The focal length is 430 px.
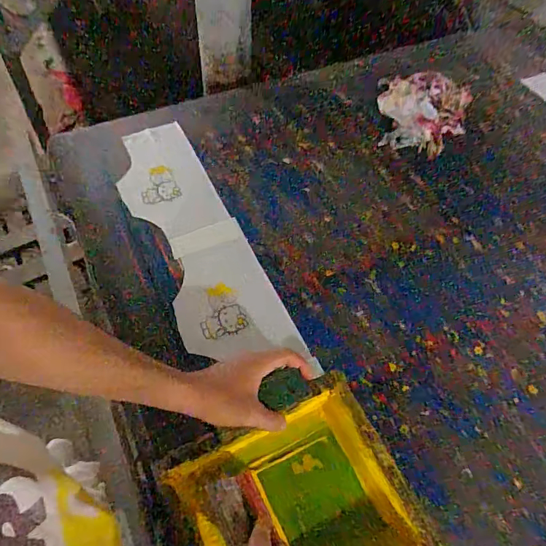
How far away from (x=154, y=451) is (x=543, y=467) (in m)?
0.486

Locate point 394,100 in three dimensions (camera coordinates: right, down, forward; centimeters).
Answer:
(25.1, -35.8, 88.6)

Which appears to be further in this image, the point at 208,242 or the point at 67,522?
the point at 208,242

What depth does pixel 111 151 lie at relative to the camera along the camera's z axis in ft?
2.553

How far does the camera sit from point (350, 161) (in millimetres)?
866

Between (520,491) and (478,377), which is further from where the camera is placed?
(478,377)

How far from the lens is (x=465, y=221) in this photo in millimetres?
798

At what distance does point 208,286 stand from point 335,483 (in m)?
0.325

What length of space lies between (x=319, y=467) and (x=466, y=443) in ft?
0.660

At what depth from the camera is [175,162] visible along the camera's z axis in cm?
78.8

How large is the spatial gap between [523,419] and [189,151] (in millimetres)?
695

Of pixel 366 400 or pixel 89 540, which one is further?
pixel 366 400

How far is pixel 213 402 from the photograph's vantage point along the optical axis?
49.6cm

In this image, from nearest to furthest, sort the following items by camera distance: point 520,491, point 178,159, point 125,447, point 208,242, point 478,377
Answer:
point 125,447
point 520,491
point 478,377
point 208,242
point 178,159

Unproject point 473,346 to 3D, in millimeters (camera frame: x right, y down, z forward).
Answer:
(302, 111, 644)

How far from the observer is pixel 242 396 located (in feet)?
1.657

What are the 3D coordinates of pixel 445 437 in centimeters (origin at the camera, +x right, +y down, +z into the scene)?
(22.9, 21.9, 56.9)

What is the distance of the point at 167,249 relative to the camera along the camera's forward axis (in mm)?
694

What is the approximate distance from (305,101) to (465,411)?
0.699 meters

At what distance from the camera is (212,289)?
656 millimetres

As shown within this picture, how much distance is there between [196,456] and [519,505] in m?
0.401

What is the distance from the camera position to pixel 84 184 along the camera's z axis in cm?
72.9

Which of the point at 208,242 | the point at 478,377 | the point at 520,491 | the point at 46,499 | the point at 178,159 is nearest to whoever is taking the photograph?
the point at 46,499
